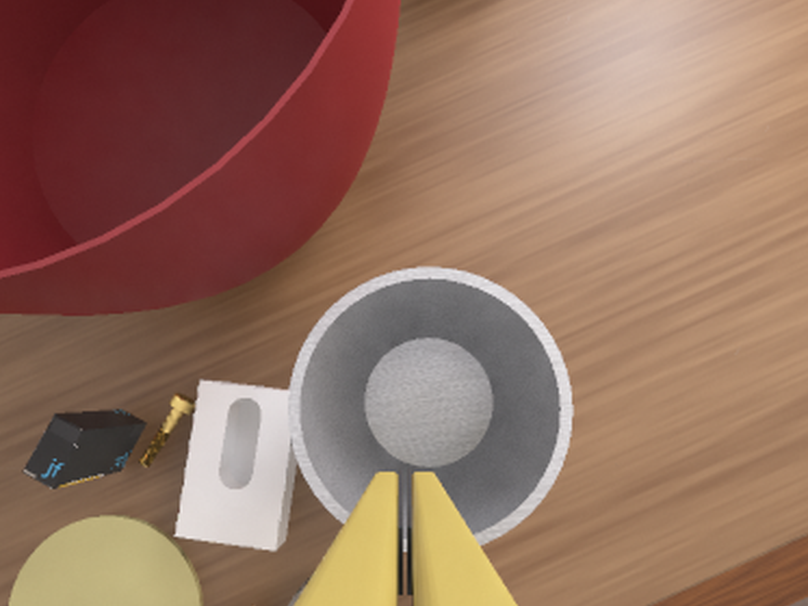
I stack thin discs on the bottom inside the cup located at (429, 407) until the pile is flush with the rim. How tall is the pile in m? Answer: 0.091
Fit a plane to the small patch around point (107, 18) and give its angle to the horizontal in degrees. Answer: 1
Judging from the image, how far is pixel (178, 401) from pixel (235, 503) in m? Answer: 0.054
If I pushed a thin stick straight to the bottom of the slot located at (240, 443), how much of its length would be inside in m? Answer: 0.017
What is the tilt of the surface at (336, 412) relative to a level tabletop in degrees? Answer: 81
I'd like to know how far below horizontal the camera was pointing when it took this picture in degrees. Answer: 82
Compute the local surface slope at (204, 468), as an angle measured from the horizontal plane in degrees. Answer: 0
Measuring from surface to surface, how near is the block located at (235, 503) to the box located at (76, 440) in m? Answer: 0.029
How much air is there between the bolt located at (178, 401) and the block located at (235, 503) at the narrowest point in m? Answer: 0.005
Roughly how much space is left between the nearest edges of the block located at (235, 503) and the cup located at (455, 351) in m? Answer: 0.020
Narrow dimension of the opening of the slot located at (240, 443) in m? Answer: 0.015
